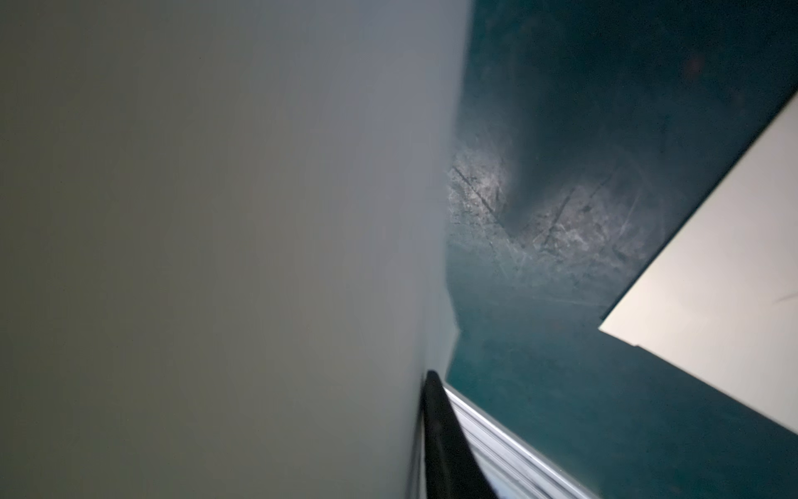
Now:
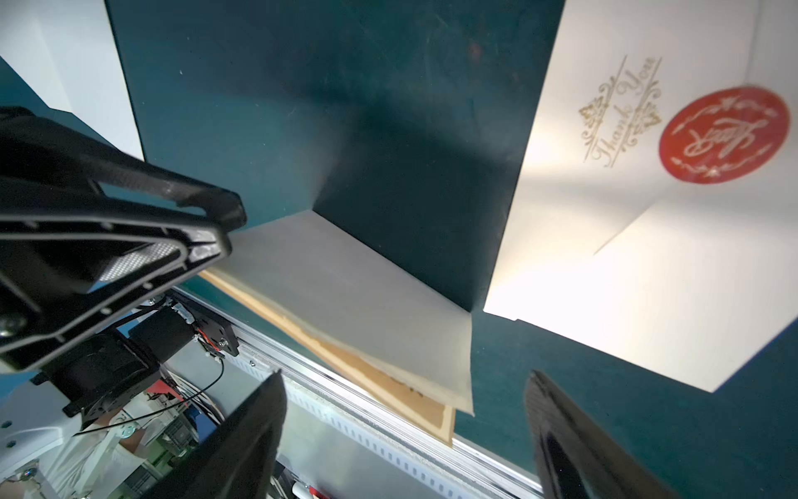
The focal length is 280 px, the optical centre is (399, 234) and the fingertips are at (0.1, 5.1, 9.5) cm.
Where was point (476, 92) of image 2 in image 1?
[679, 107]
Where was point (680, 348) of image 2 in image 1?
out of view
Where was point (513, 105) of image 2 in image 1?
[723, 128]
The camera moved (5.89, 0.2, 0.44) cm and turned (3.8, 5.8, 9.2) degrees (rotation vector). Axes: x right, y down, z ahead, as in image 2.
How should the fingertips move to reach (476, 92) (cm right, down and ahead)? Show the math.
In image 1: (679, 107)
Lens distortion: small
With the camera's turn undone = (679, 107) rotated by (-3.8, -5.8, -9.2) degrees = (601, 102)
Parallax in x = 601 - 476 = 125 px
Pixels from centre = 601 - 399 = 202 px
Depth = (focal length × move right - pixels from centre × move ahead) / parallax = (280 × 5.89 - 202 × 0.44) / 125 = (1649.2 - 88.88) / 125 = 1560.32 / 125 = 12.5 cm
Right of the camera ≈ 3.5 cm
Down from the camera ≈ -5.9 cm
From the fingertips = (right, down, depth) - fingertips = (3.5, -5.9, 12.5) - (0.1, 5.1, 9.5) = (3.4, -11.0, 3.0) cm
Between the fingers? no
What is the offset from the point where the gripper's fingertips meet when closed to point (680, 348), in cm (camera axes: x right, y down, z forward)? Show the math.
In image 1: out of view, so can't triangulate
Depth ≈ 13.4 cm
Right of the camera ≈ 13.5 cm
Down from the camera ≈ 5.1 cm
From the fingertips = (right, down, depth) - fingertips = (13.5, 5.1, 13.4) - (0.1, 5.1, 9.5) = (13.4, 0.0, 3.9) cm
Between the fingers? no
